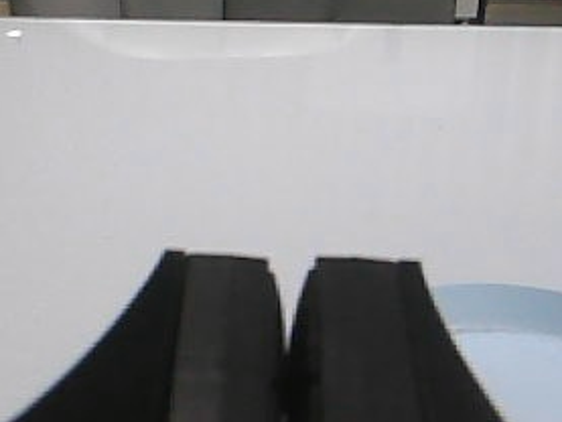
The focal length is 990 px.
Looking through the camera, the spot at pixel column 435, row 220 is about fifty-seven centimetres away.
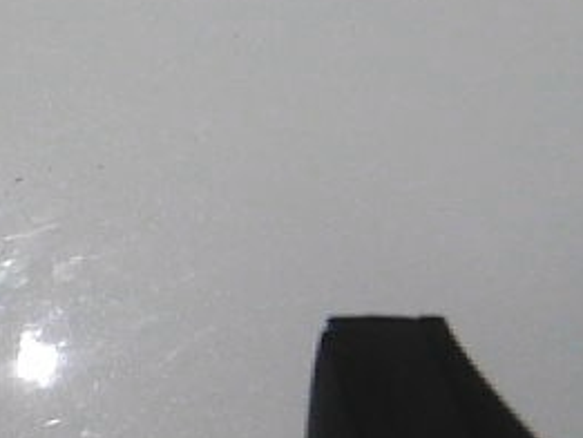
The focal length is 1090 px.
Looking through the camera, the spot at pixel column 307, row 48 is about forty-four centimetres away.
